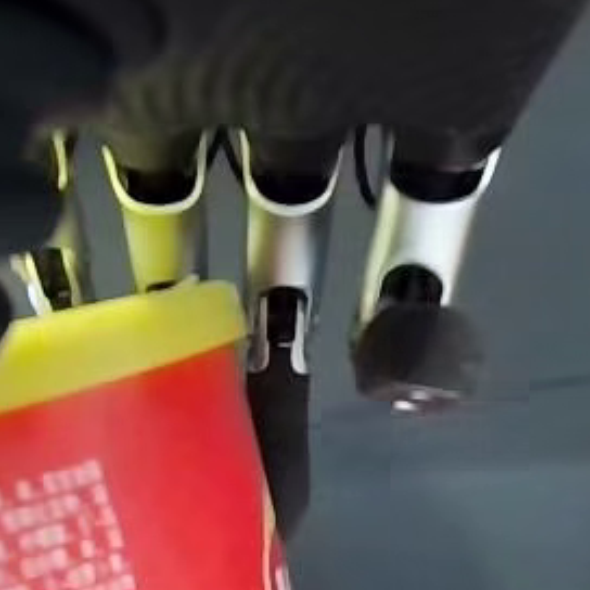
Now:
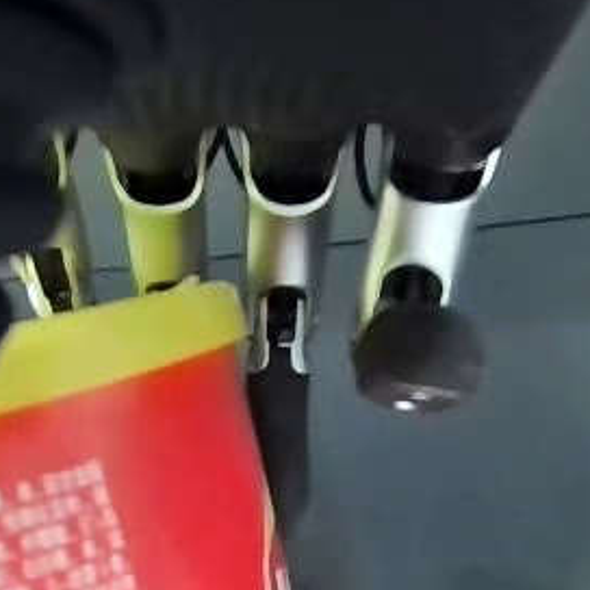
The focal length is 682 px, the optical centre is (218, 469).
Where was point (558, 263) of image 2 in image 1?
[422, 435]
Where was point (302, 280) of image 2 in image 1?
on the gripper
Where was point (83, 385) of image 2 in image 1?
moved
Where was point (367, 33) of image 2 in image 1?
on the gripper
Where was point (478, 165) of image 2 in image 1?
on the gripper
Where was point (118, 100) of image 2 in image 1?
on the gripper
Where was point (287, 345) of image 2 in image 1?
on the gripper
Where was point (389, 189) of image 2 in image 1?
on the gripper
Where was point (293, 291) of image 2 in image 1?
on the gripper
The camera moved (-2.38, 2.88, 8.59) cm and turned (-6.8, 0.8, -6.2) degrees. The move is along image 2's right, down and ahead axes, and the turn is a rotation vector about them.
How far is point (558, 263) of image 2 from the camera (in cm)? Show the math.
Same point in image 1: (422, 435)
Lens distortion: small
Corrected for the turn = (422, 435) rotated by (6.8, -0.8, 6.2) degrees = (421, 375)
Disparity in x = 421 - 558 = -137 px
Pixels from centre = 421 - 218 = 203 px
Depth = (focal length · move right - pixels from centre · move ahead) / disparity = (682 · (-2.38) - 203 · 8.59) / (-137) = (-1623.16 - 1743.77) / (-137) = -3366.93 / (-137) = 24.6 cm
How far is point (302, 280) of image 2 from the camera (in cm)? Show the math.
Same point in image 1: it moves with the camera, so can't triangulate
Estimated depth ≈ 13.7 cm
